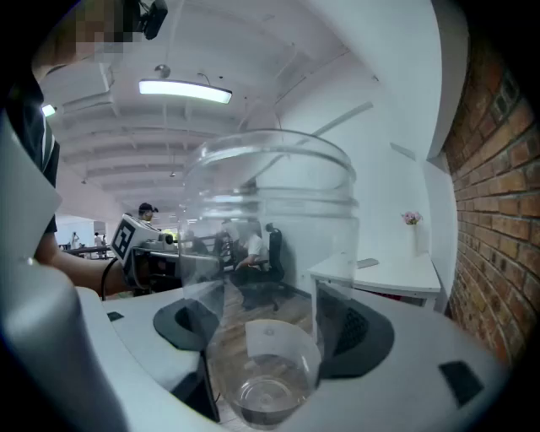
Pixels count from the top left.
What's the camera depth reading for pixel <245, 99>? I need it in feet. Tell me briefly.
Around 5.9 ft.
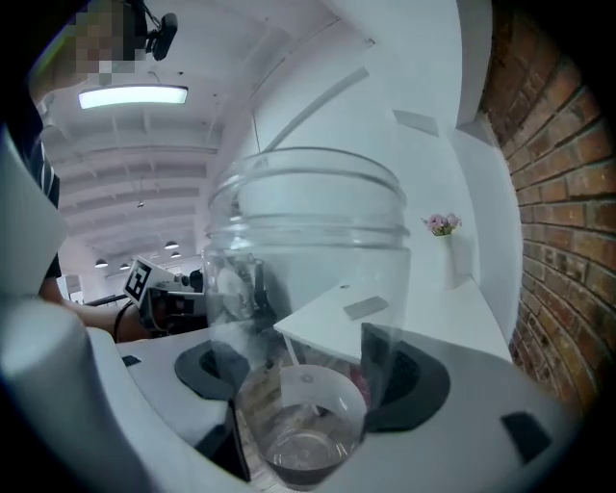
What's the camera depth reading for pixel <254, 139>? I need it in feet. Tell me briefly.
Around 4.5 ft.
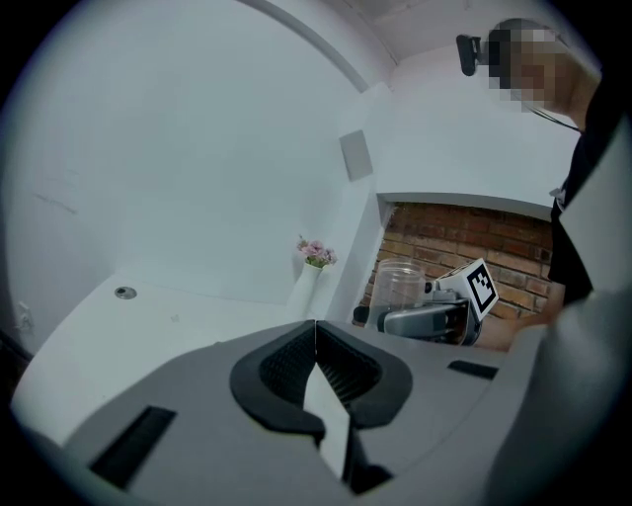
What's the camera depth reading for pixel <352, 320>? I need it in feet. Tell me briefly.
Around 2.5 ft.
